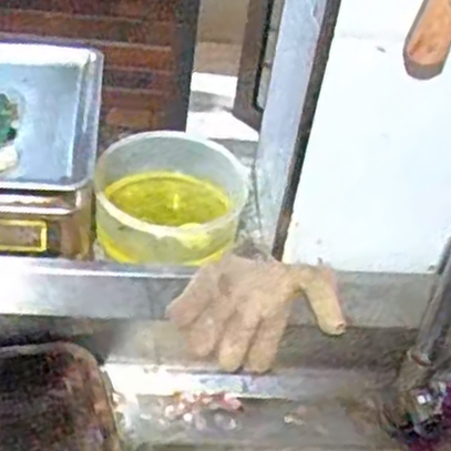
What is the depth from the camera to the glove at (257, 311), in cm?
80.0
